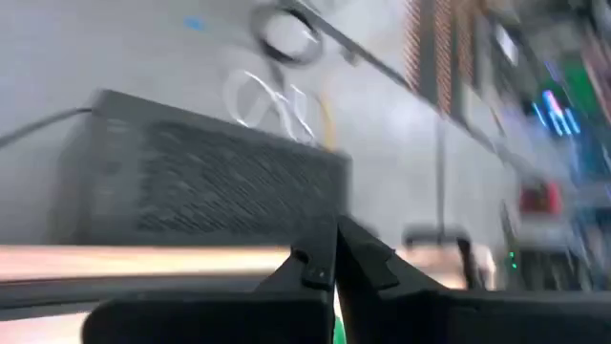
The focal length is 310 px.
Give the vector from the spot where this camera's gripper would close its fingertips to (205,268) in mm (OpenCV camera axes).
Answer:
(-95, 58, 146)

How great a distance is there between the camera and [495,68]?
3435 millimetres

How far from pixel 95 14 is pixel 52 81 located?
0.850ft

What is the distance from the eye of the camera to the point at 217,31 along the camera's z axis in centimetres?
123.2

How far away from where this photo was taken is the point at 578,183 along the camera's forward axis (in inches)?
138.95

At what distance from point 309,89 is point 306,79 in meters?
0.049

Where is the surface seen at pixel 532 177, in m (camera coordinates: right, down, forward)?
(2.697, 0.028, 3.680)

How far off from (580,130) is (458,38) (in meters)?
2.197

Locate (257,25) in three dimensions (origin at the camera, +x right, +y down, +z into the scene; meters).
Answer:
(-0.221, -0.651, 1.341)

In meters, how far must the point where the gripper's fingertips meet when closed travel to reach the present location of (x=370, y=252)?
0.037

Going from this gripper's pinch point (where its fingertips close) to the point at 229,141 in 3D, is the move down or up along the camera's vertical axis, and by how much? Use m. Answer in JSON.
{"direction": "up", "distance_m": 0.083}

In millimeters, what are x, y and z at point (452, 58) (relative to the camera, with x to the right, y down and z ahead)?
(1271, -1017, 2690)

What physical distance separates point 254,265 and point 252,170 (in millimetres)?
361

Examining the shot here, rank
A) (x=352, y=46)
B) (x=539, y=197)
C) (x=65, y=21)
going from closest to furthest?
1. (x=65, y=21)
2. (x=352, y=46)
3. (x=539, y=197)

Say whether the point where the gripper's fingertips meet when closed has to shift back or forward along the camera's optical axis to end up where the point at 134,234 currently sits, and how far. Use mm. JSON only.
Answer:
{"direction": "forward", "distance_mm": 369}

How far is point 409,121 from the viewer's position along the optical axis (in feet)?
7.028

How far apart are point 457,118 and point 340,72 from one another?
1479 millimetres

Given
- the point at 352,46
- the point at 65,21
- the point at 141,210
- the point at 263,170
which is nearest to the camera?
the point at 141,210

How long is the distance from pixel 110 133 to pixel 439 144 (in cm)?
237.5

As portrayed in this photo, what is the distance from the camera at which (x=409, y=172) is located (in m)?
2.097

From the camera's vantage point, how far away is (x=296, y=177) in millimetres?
702

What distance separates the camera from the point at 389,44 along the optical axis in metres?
2.040

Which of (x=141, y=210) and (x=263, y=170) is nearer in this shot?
(x=141, y=210)

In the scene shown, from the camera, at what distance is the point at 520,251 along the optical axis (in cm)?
316.1

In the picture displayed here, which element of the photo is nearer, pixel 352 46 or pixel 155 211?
pixel 155 211

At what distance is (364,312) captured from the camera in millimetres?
73

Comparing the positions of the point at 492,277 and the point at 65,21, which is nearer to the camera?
the point at 492,277
